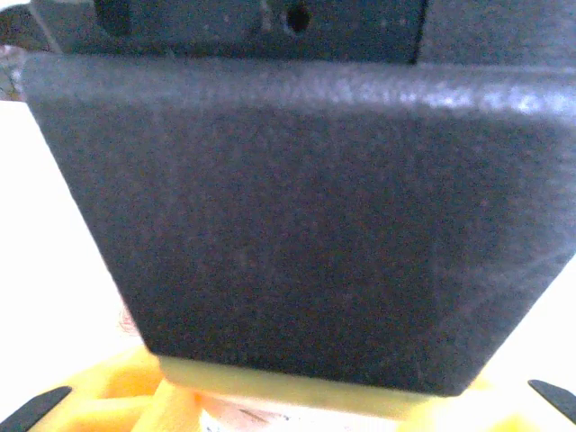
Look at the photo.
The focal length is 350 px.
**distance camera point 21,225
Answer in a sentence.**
It's roughly 0.337m from the lens.

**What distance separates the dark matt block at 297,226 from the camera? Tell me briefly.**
Depth: 0.040m.

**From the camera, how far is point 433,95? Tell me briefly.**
Around 0.031m.

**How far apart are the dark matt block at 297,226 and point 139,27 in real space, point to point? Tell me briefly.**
Best guess: 0.027m.

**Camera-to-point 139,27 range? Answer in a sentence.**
I'd estimate 0.036m.

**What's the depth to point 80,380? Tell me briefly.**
Roughly 0.067m from the viewpoint.

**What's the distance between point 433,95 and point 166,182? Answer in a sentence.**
It's about 0.028m.

